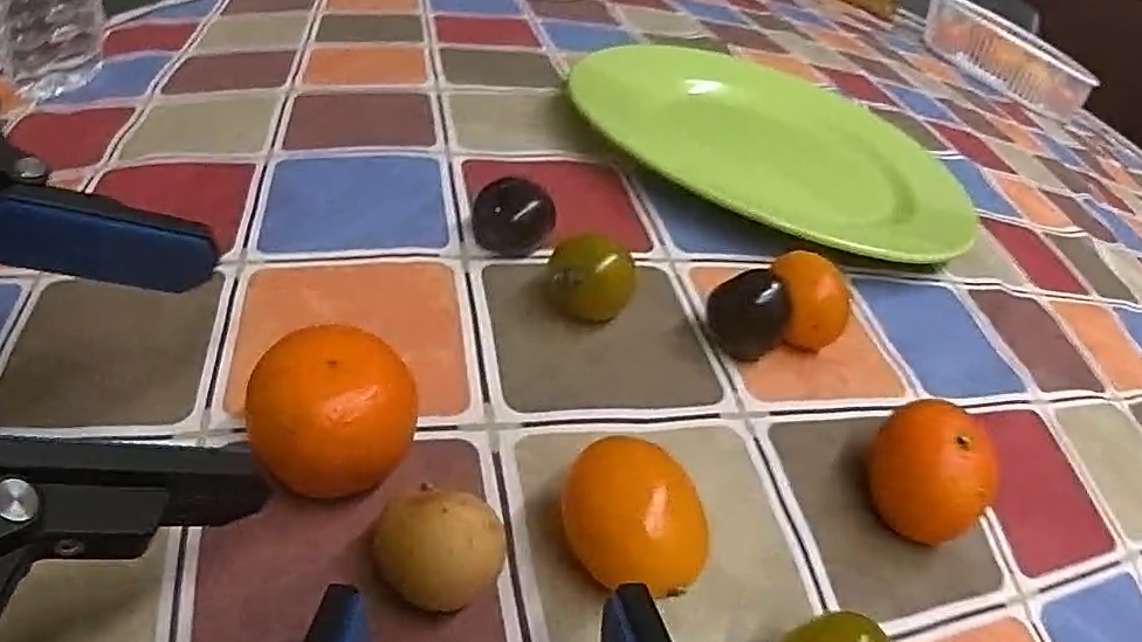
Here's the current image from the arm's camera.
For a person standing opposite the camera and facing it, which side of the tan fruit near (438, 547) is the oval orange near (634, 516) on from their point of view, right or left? left
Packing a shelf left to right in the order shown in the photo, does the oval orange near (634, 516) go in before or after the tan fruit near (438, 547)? after
